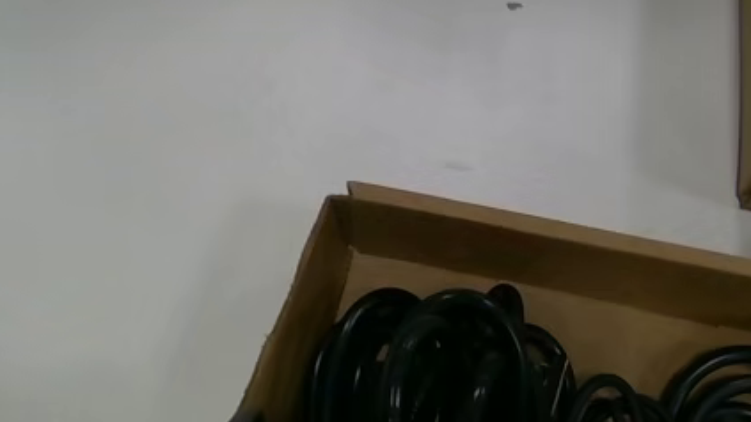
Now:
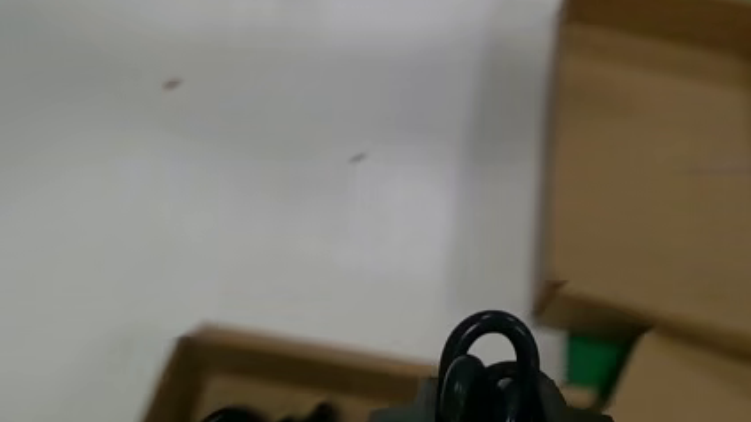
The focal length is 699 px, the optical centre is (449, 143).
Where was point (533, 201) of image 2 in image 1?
[730, 60]
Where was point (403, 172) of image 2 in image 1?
[569, 25]
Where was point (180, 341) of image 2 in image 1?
[331, 199]
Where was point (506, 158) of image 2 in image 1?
[693, 10]
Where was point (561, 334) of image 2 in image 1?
out of view
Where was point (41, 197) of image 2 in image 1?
[147, 49]
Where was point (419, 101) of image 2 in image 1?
out of view
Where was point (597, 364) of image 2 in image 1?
out of view
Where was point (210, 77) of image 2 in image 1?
out of view
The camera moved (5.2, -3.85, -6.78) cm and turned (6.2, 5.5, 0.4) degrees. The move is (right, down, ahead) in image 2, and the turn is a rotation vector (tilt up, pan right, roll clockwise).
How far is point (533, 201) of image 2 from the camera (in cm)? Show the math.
In image 1: (730, 60)
Lens distortion: small
With the camera's turn undone = (730, 60) rotated by (-6.2, -5.5, -0.4) degrees = (653, 136)
Disparity in x = 653 - 533 = 120 px
Pixels from centre = 653 - 449 = 204 px
Depth = (focal length * move right - pixels from centre * move ahead) / disparity = (699 * 5.2 - 204 * (-6.78)) / 120 = (3634.8 - (-1383.12)) / 120 = 5017.92 / 120 = 41.8 cm
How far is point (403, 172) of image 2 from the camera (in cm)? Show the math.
In image 1: (569, 25)
Lens distortion: small
With the camera's turn undone = (569, 25) rotated by (-6.2, -5.5, -0.4) degrees = (499, 102)
Disparity in x = 499 - 403 = 96 px
Pixels from centre = 499 - 449 = 50 px
Depth = (focal length * move right - pixels from centre * move ahead) / disparity = (699 * 5.2 - 50 * (-6.78)) / 96 = (3634.8 - (-339)) / 96 = 3973.8 / 96 = 41.4 cm
